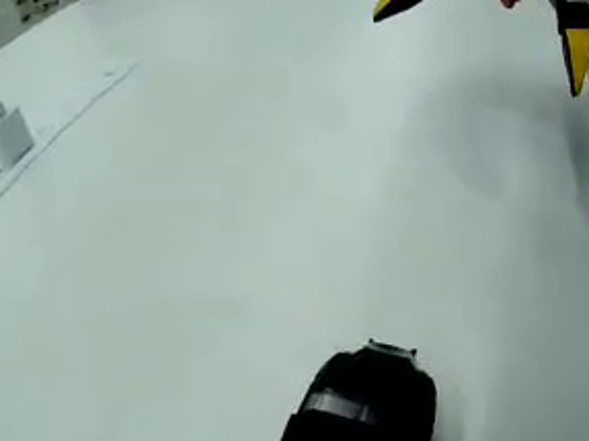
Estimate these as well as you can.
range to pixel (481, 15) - 60 cm
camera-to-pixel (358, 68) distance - 46 cm
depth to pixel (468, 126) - 37 cm
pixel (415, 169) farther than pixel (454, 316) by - 9 cm
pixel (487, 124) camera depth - 37 cm
